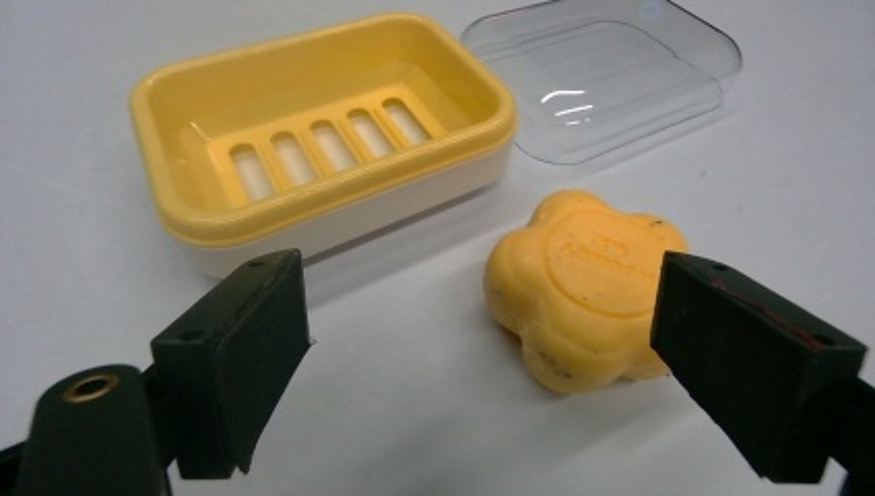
(1) If a hand at the photo's centre retreats from the orange-yellow flower-shaped soap, does it go left or right?
A: right
B: left
Solution: B: left
(2) If this photo were rotated a quarter turn clockwise, which part would the orange-yellow flower-shaped soap end up in, top or bottom?
A: bottom
B: top
Solution: A: bottom
